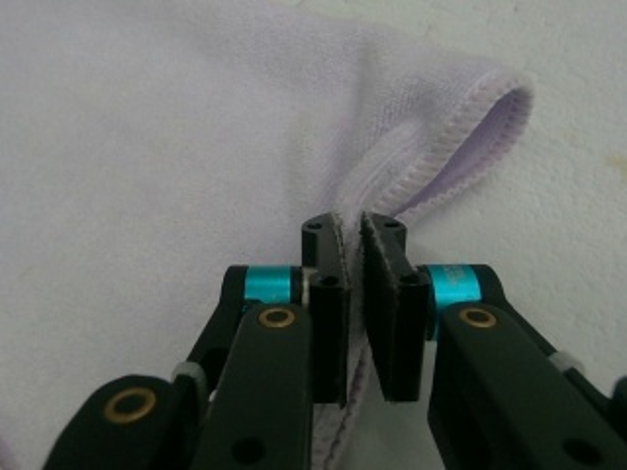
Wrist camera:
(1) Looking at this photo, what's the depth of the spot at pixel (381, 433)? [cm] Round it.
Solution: 9 cm.
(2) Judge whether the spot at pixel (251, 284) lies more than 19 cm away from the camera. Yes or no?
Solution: No.
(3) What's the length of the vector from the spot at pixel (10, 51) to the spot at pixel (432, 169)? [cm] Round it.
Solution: 21 cm.
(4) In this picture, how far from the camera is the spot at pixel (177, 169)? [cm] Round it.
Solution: 14 cm.
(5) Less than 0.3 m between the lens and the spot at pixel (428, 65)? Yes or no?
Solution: Yes.
